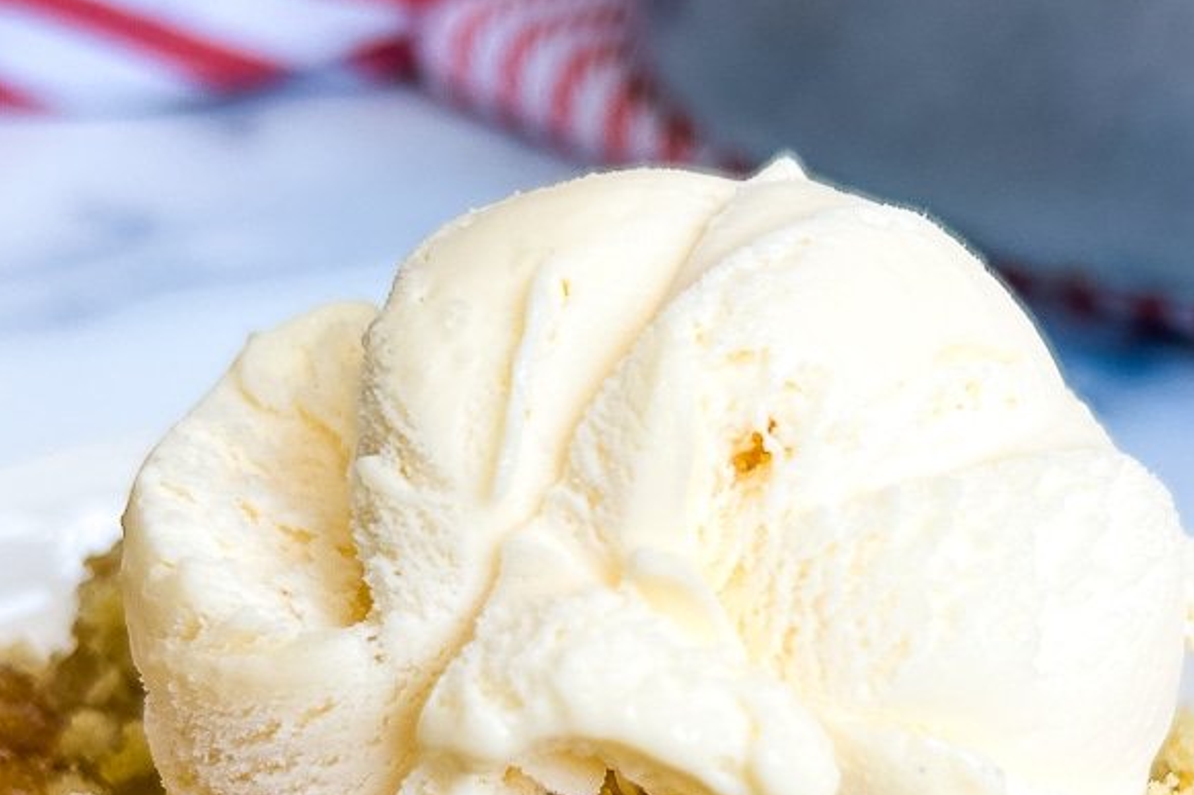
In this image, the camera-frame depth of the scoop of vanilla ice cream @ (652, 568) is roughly 16.9 cm.
